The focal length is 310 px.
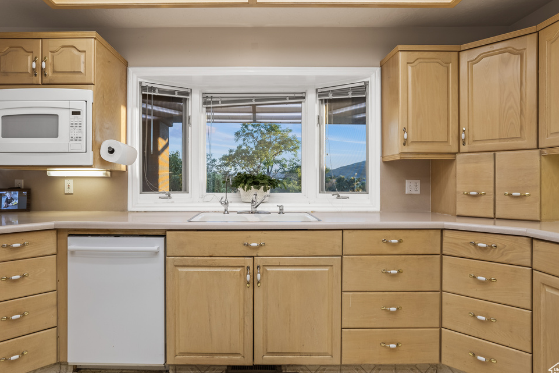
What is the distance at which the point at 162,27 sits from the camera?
2.35m

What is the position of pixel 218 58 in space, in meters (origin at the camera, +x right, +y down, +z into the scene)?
(-0.47, -0.97, 2.36)

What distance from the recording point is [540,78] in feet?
5.77

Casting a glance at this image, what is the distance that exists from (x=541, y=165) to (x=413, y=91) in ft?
2.72

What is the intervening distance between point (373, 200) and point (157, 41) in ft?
6.73

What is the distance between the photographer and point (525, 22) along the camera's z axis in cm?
224

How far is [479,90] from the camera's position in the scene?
194 cm

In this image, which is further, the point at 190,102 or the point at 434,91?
the point at 190,102

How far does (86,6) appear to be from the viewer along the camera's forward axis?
193 cm

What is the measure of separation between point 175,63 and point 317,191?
1.48 metres

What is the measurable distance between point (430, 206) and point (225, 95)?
1.85 m

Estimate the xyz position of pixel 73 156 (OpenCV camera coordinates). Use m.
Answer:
(-1.29, -0.19, 1.93)

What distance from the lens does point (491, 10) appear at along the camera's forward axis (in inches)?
84.9

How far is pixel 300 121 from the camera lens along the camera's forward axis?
256 cm

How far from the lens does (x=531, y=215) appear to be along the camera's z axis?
5.87 ft

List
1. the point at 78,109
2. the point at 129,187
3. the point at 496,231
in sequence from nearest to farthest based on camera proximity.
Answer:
the point at 496,231 → the point at 78,109 → the point at 129,187

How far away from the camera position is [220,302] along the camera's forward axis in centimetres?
169

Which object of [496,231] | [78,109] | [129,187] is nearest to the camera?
[496,231]

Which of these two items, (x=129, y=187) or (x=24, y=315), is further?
(x=129, y=187)

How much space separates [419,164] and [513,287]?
1.08 meters

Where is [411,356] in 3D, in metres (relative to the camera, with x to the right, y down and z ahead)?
(0.74, 0.95, 1.73)

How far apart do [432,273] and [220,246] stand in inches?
46.9
